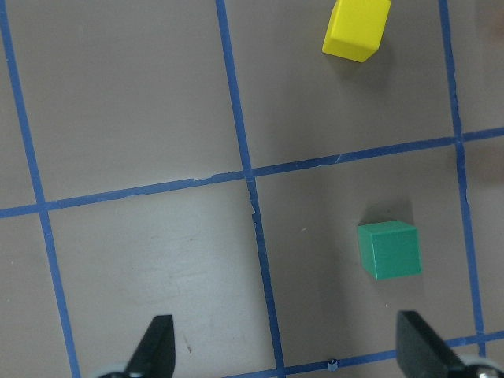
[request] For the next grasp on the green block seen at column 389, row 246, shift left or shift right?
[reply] Right!
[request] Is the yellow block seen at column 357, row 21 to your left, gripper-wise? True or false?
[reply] false
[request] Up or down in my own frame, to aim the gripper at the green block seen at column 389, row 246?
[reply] Move down.
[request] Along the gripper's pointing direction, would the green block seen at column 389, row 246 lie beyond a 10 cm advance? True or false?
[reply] true
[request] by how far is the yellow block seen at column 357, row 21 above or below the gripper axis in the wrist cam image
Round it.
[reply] Jog 20 cm up.
